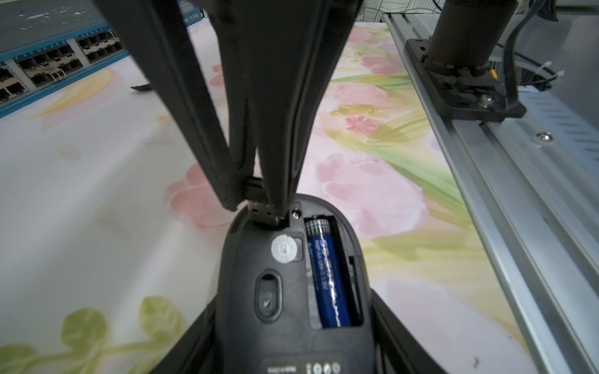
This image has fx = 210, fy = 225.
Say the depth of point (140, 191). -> 14.4cm
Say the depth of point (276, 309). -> 6.5cm
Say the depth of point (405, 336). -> 6.2cm
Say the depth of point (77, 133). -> 19.1cm
